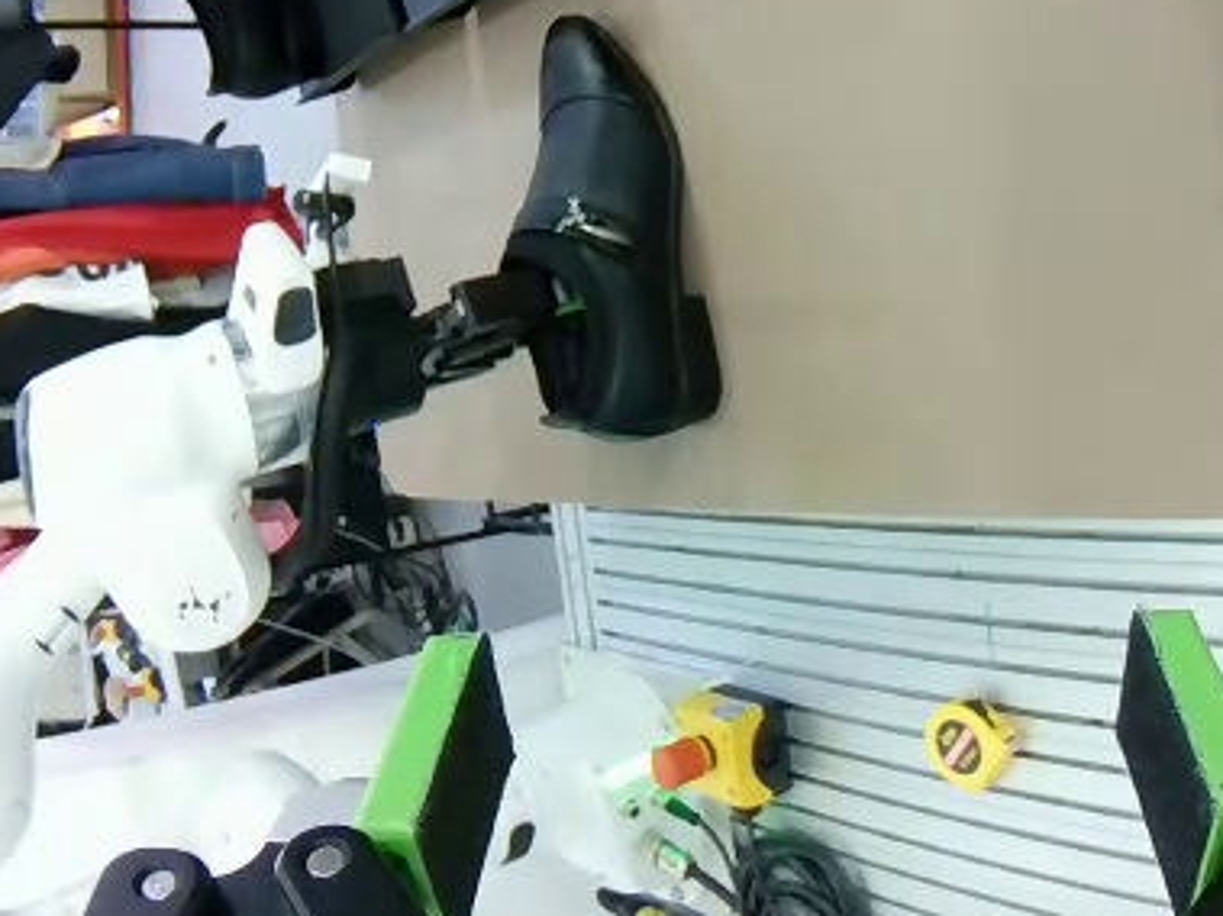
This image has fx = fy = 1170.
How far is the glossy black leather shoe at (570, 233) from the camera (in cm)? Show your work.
Physical size ≈ 10.2 cm
Endpoints: (507, 245), (679, 213)
Apparent size = √((679 - 507)² + (245 - 213)²) = 175 px
Distance from the camera = focal length × physical size / apparent size = 1170 × 10.2 / 175 = 68.2 cm
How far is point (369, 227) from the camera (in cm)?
104.1
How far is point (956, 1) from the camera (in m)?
0.543
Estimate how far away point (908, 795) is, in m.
0.806
